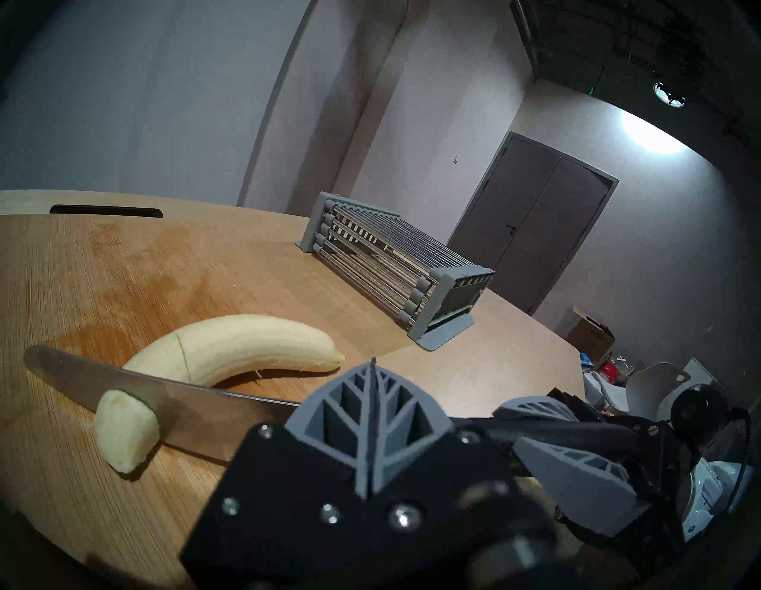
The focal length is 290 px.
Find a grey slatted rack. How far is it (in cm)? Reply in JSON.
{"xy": [421, 281], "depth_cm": 33.1}
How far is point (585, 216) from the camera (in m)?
3.355
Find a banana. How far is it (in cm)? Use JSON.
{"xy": [210, 351], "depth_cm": 14.0}
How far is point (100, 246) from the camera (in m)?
0.199
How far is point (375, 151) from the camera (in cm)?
194.2
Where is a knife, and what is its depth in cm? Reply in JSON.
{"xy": [204, 420], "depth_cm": 11.1}
